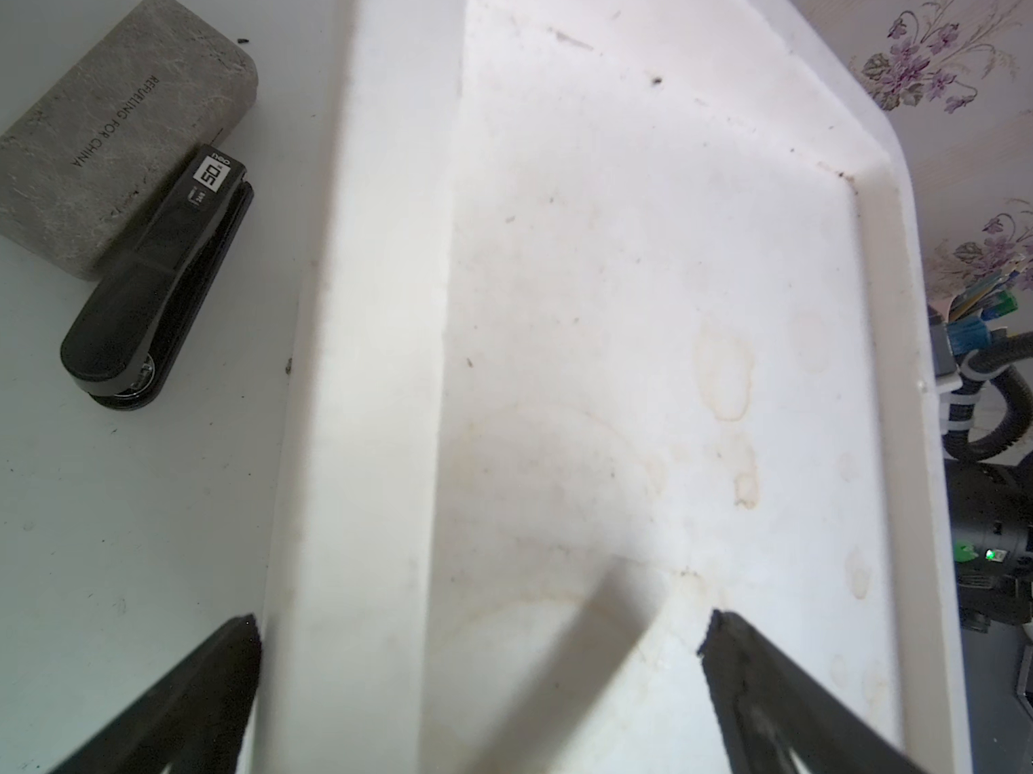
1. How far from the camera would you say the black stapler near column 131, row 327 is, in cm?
22.5 centimeters from the camera.
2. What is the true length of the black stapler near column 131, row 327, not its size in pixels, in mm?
It measures roughly 147 millimeters.
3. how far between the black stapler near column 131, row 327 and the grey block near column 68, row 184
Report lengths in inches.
That's roughly 3.5 inches.
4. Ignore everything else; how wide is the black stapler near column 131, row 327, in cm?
Around 5.2 centimeters, I'd say.
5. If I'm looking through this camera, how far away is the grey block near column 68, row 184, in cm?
About 24.2 centimeters from the camera.
